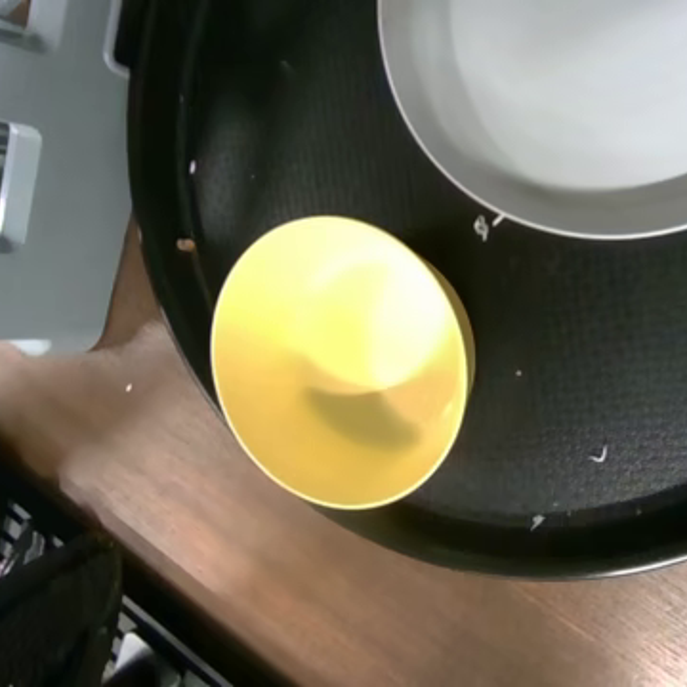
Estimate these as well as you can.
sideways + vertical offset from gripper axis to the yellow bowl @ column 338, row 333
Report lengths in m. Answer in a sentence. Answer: It's 0.037 m left and 0.049 m down in the gripper's frame.
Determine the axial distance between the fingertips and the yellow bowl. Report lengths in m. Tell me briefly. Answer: About 0.203 m.
